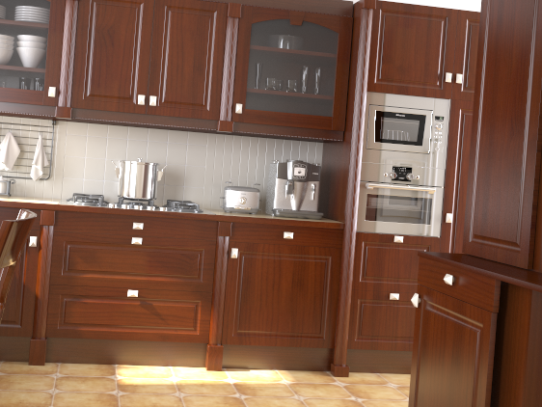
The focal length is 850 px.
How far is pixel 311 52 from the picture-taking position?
4649 mm

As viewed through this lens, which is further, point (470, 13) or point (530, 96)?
point (470, 13)

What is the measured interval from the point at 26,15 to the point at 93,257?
129 centimetres

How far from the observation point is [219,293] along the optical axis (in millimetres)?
4459

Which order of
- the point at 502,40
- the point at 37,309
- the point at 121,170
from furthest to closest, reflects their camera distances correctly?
the point at 121,170 > the point at 37,309 > the point at 502,40

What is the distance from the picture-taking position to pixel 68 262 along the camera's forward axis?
433 cm

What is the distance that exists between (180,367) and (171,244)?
0.65m

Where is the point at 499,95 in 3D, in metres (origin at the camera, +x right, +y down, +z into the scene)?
(0.81, -0.38, 3.05)

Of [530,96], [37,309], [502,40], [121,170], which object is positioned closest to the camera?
[530,96]

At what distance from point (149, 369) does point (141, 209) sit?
82cm

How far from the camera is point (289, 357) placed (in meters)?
4.61

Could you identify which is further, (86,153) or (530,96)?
(86,153)

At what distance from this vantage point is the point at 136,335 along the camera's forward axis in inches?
174

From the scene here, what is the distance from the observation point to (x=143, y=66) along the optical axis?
4465 millimetres

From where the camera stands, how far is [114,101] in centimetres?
445

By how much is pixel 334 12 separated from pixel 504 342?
2516 millimetres

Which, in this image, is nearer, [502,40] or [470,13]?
[502,40]

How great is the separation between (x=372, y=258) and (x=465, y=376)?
1869 mm

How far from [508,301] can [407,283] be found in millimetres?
2032

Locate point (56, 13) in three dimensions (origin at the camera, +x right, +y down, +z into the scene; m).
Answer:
(-1.11, -0.98, 4.36)

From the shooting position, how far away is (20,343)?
432 centimetres

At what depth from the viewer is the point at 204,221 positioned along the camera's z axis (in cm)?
445

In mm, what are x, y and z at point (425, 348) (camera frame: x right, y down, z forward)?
(562, 527, 3132)
